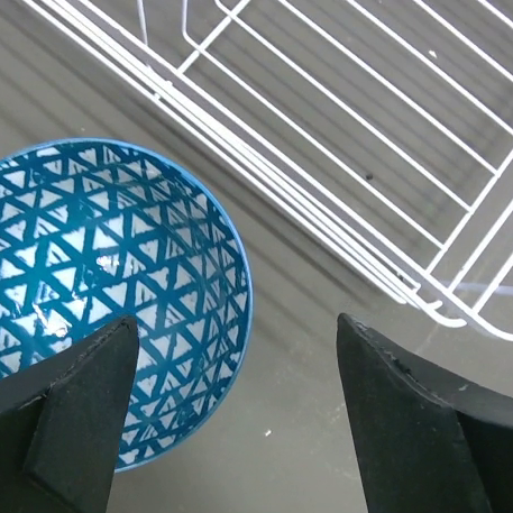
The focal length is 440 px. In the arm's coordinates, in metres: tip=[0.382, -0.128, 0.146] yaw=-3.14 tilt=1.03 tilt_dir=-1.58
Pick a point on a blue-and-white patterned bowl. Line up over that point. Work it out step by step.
Blue-and-white patterned bowl: at (81, 232)
Where the gripper would land: (234, 332)
Offset right in the image ≈ -0.067 m
Offset up in the image ≈ 0.041 m
Image right, in the arm's axes = (cos(yaw), sin(yaw)) = (cos(-3.14), sin(-3.14)) = (-1.000, -0.002)
Image up, in the arm's axes = (-sin(yaw), cos(yaw)) = (0.002, -1.000)
Move = offset right · image right + offset up · image up = -0.067 · (-1.000, -0.002) + 0.041 · (0.002, -1.000) = (0.067, -0.041) m
Target = tip + move = (0.382, -0.128) + (0.067, -0.041) = (0.449, -0.169) m
Length of the move = √(0.067² + (-0.041)²) = 0.079 m
Lined up to begin with (within 0.02 m)? 0.079 ≥ 0.02, so no
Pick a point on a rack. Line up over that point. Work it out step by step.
Rack: at (410, 128)
Where the gripper would land: (234, 332)
Offset right in the image ≈ 0.117 m
Offset up in the image ≈ 0.134 m
Image right, in the arm's axes = (cos(yaw), sin(yaw)) = (cos(-3.14), sin(-3.14)) = (-1.000, -0.002)
Image up, in the arm's axes = (-sin(yaw), cos(yaw)) = (0.002, -1.000)
Move = offset right · image right + offset up · image up = 0.117 · (-1.000, -0.002) + 0.134 · (0.002, -1.000) = (-0.117, -0.134) m
Target = tip + move = (0.382, -0.128) + (-0.117, -0.134) = (0.265, -0.262) m
Length of the move = √((-0.117)² + (-0.134)²) = 0.178 m
Lined up to begin with (within 0.02 m)? 0.178 ≥ 0.02, so no
